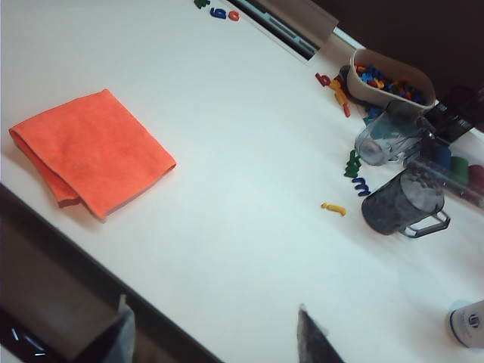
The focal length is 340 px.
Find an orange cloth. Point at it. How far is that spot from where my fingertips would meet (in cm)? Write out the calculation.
Where the fingertips would meet: pixel (214, 314), depth ≈ 9.6 cm
Orange cloth: pixel (96, 156), depth ≈ 45.2 cm
Forward = object depth − fingertip depth = 45.2 − 9.6 = 35.6 cm
Right of the fingertips ≈ -18.7 cm
Down from the fingertips ≈ -6.8 cm
Total distance = √(forward² + right² + down²) = √(35.6² + (-18.7)² + (-6.8)²) = 40.8 cm
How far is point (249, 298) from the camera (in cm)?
45.1
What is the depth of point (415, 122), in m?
0.654
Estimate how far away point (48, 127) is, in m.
0.443
